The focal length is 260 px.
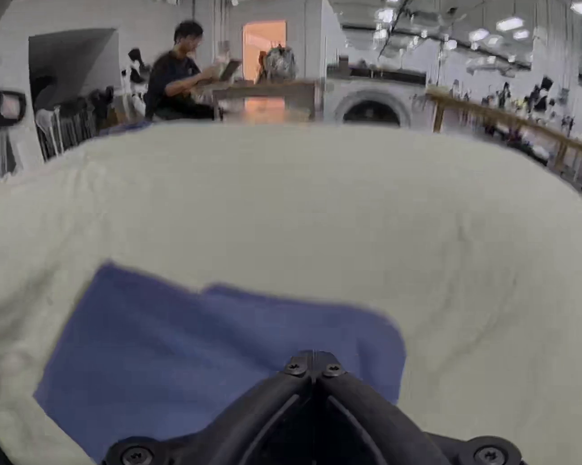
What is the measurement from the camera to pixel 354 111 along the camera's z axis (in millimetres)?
1378

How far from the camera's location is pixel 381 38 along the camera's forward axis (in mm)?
5909

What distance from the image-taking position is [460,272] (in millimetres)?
227

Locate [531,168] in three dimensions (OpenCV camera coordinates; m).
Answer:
(0.806, -0.230, 0.587)

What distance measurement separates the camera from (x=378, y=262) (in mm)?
247

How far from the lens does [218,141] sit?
676 mm

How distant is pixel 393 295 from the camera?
21.2 centimetres

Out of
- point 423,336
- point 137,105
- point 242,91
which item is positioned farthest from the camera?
point 137,105

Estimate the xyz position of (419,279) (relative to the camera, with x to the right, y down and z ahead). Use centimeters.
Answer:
(12.5, 4.6, 22.4)

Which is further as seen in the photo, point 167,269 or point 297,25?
point 297,25

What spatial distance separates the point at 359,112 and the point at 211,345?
1513mm

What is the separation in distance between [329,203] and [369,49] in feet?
27.609

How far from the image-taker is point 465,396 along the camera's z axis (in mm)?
127

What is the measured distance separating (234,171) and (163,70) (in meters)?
1.694

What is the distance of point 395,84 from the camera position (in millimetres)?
1198

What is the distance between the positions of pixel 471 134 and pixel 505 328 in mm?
6352

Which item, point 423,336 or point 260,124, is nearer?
point 423,336

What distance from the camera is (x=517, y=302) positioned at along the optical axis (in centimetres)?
18.2

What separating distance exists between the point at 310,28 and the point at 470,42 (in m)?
4.625

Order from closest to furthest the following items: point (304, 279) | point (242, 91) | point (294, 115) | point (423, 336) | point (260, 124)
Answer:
point (423, 336), point (304, 279), point (260, 124), point (242, 91), point (294, 115)

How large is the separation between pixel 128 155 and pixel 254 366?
72.0cm

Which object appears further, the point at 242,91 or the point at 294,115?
the point at 294,115

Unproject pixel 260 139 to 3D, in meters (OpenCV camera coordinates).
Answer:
(-0.086, -0.258, 0.675)
